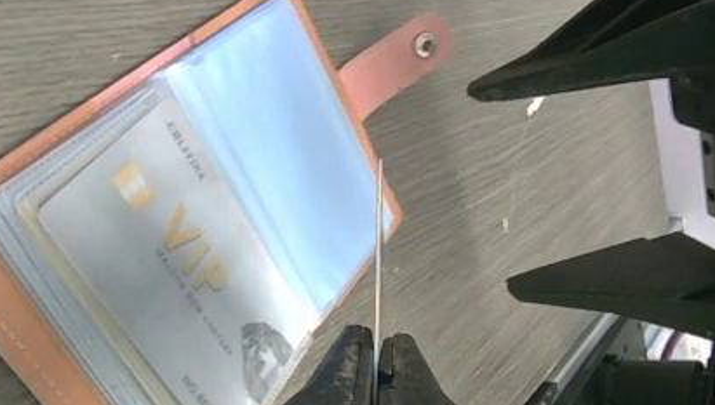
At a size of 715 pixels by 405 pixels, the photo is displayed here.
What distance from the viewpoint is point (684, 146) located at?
0.697 m

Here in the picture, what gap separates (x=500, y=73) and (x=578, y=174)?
263 millimetres

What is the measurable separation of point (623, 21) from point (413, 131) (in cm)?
10.8

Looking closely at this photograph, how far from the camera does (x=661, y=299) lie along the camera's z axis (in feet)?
0.838

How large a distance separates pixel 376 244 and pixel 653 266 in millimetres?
104

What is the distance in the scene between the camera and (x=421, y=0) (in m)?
0.352

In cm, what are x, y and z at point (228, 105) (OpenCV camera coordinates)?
(-3.8, -2.9, 22.9)

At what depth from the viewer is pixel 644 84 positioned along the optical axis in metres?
0.669

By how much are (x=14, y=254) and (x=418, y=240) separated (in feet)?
0.623

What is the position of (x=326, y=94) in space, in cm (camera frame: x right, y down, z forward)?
(-1.0, -3.7, 26.8)

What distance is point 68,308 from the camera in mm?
175

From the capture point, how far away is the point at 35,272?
0.560 ft

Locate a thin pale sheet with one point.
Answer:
(380, 254)

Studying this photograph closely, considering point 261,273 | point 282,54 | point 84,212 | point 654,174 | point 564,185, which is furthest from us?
point 654,174

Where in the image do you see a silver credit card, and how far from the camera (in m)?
[169, 272], 0.198 m

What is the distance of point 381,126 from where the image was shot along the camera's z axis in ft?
1.029

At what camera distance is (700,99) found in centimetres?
26.4

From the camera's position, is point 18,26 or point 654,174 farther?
point 654,174

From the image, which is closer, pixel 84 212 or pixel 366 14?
pixel 84 212
